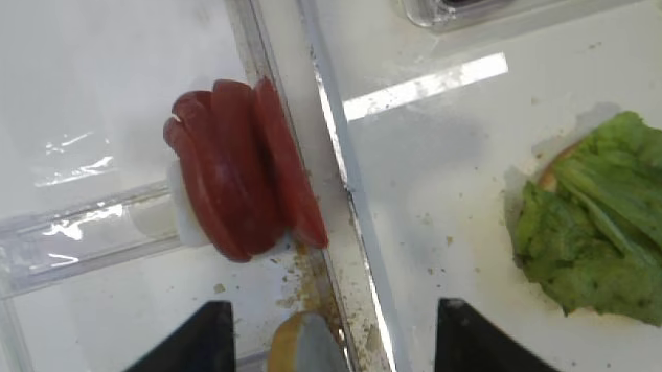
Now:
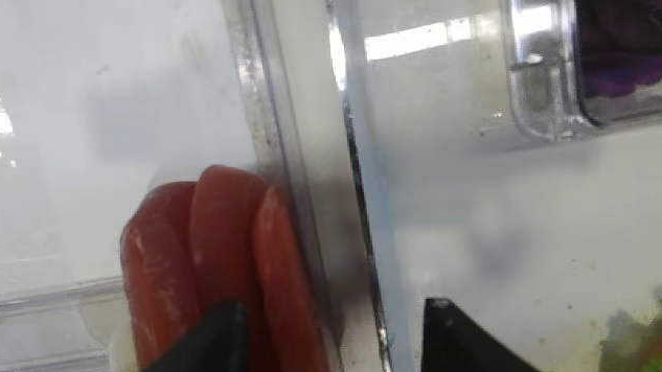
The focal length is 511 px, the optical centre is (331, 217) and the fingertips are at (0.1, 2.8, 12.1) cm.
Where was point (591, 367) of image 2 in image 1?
[498, 210]
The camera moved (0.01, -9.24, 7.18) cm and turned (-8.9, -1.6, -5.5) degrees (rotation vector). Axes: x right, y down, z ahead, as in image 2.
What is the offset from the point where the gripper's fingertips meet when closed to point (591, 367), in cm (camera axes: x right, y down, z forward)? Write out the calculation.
Same point in image 1: (498, 210)
Lens distortion: small
With the camera's turn undone = (498, 210) rotated by (8.9, 1.6, 5.5) degrees = (520, 147)
Disparity in y = 147 - 367 = -220 px
Pixels from centre = 147 - 217 = -70 px
Depth = (focal length · move down - pixels from centre · move ahead) / disparity = (511 · (-9.24) - (-70) · 7.18) / (-220) = (-4721.64 - (-502.6)) / (-220) = -4219.04 / (-220) = 19.2 cm
Right of the camera ≈ 9.6 cm
Down from the camera ≈ 5.6 cm
From the fingertips = (right, down, depth) - fingertips = (9.6, 5.6, 19.2) - (0.1, 2.8, 12.1) = (9.5, 2.8, 7.1) cm
Between the fingers? no
